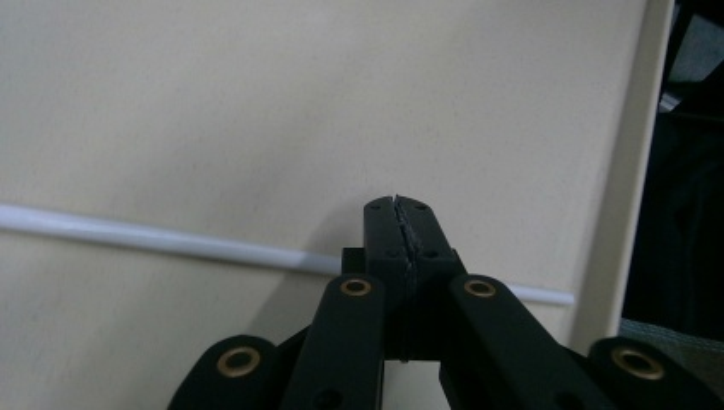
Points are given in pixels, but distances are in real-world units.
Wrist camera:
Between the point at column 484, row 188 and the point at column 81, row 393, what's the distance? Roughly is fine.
5 in
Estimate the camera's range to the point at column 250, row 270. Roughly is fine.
4 in
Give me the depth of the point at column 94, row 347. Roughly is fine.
4 in
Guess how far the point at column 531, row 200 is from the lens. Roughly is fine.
5 in
